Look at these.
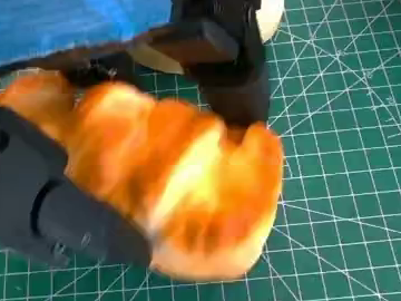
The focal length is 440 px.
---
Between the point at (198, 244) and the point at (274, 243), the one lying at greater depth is the point at (274, 243).
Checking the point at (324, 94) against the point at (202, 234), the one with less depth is the point at (202, 234).
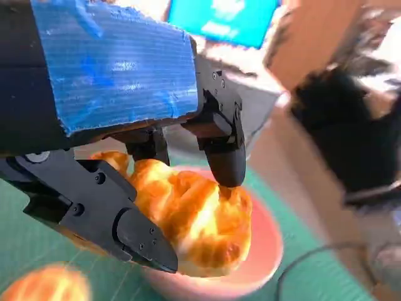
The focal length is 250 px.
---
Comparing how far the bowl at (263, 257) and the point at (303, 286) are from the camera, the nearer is the bowl at (263, 257).
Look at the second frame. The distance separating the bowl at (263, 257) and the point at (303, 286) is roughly 13 centimeters.
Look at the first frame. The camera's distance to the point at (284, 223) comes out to 18 centimeters.
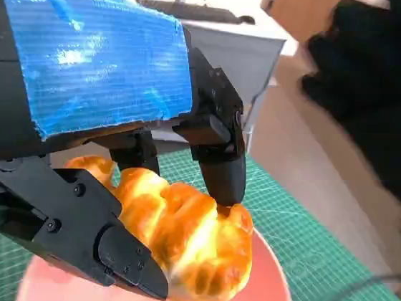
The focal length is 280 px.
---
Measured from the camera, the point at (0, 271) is 28 centimeters away.
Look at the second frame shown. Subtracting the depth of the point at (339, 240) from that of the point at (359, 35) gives 100 centimeters.
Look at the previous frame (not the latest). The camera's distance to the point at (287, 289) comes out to 37 centimeters.
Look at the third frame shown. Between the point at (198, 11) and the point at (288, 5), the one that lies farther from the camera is the point at (288, 5).
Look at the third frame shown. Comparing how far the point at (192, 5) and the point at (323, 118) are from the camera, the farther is the point at (323, 118).
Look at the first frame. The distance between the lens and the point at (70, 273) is 17 centimeters.
